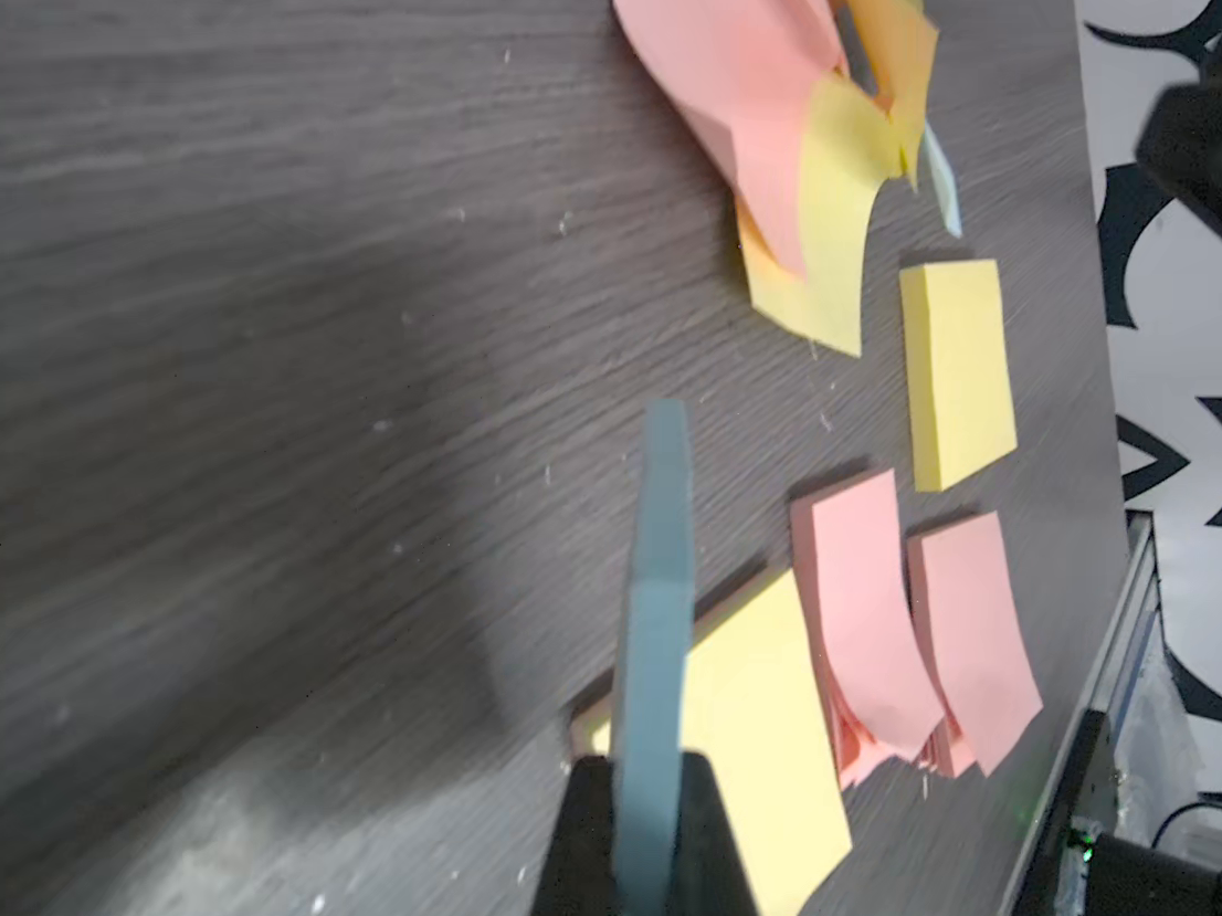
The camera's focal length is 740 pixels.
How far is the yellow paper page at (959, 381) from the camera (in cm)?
26.6
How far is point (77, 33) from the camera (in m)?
0.092
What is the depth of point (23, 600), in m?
0.087
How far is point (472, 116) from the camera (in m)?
0.134
